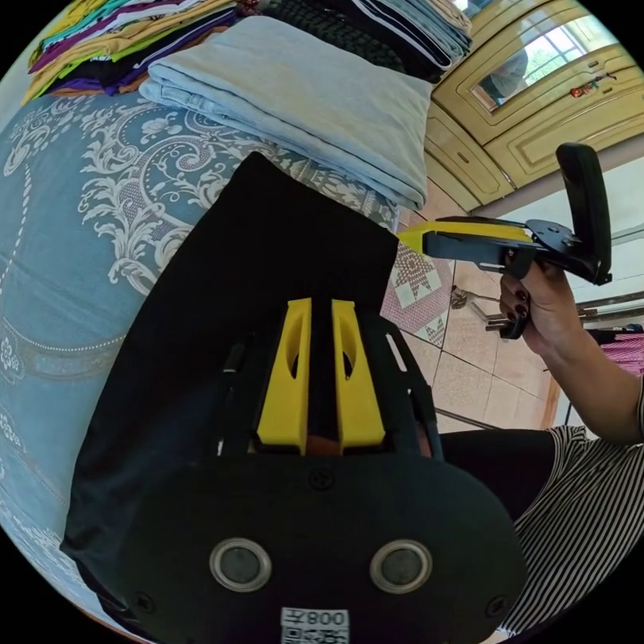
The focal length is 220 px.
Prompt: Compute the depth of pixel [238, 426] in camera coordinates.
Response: 2.6 in

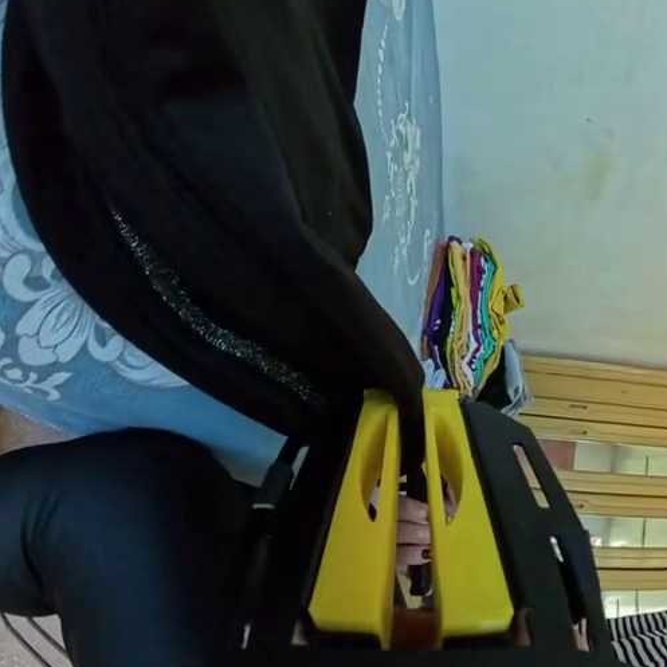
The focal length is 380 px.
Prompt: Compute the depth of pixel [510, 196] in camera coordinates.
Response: 42.8 in

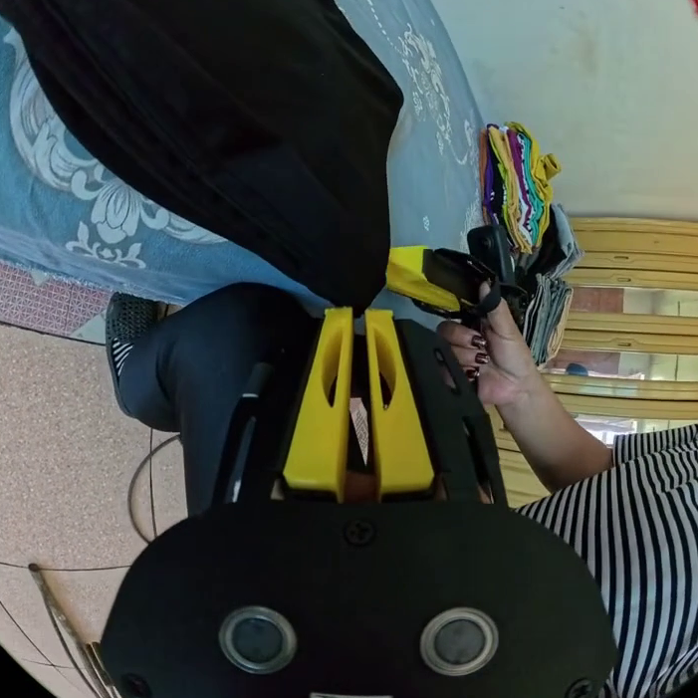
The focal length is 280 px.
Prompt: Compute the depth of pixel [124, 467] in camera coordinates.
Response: 20.4 in

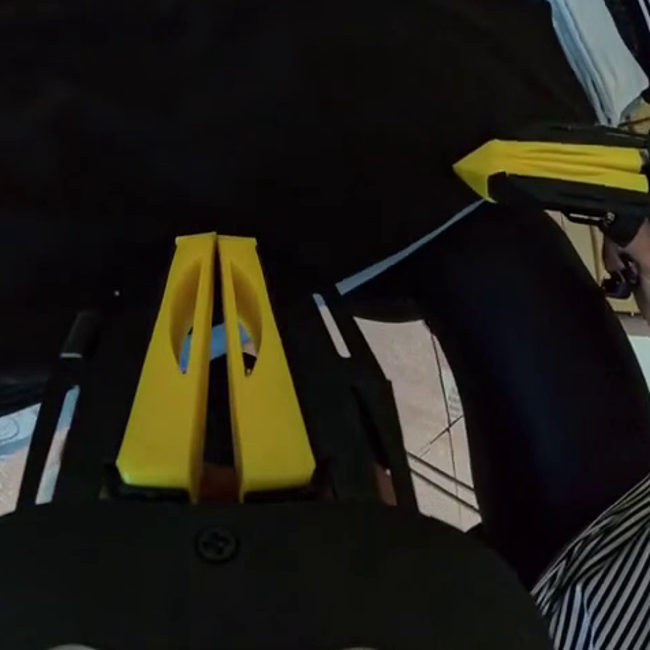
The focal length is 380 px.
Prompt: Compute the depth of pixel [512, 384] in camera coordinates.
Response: 12.6 in

